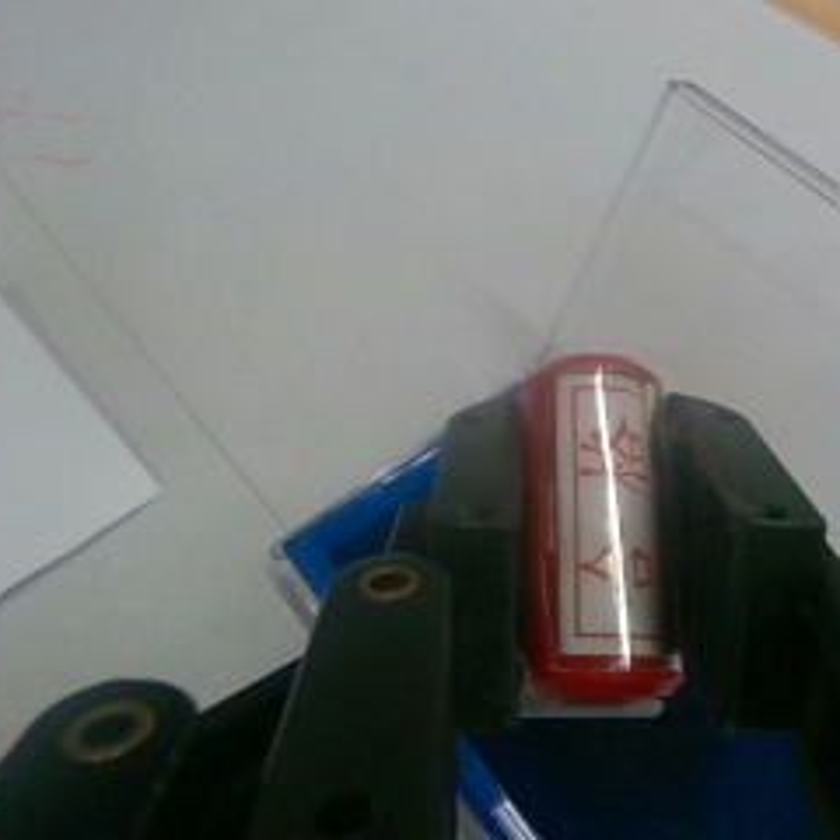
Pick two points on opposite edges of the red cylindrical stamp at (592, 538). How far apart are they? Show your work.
True size ≈ 4.1 cm
Endpoints: (580, 359), (604, 701)
Apparent size = √((604 − 580)² + (701 − 359)²) = 343 px
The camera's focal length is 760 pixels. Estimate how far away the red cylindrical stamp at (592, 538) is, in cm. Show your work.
Distance from the camera = focal length × true size / apparent size = 760 × 4.1 / 343 = 9.1 cm
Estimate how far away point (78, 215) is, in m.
0.256
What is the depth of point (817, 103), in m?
0.303
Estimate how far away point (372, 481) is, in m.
0.189
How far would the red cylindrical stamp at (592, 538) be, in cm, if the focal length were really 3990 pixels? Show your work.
Distance from the camera = focal length × true size / apparent size = 3990 × 4.1 / 343 = 47.7 cm
